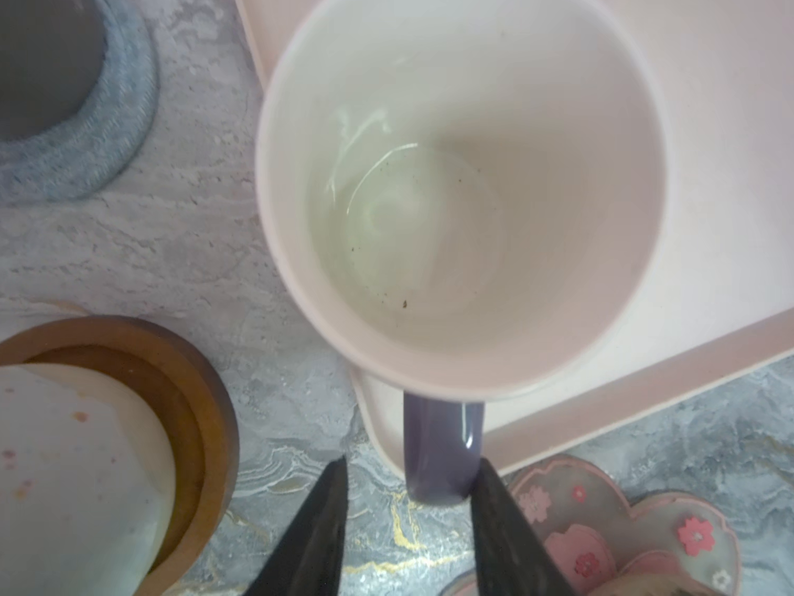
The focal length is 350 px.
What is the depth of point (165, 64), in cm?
15.3
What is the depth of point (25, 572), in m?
0.073
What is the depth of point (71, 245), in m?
0.148
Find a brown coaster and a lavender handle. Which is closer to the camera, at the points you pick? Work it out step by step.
Brown coaster: at (124, 348), depth ≈ 13.8 cm
Lavender handle: at (442, 470), depth ≈ 8.2 cm
Compare the depths: 8.2 < 13.8
Closer: lavender handle
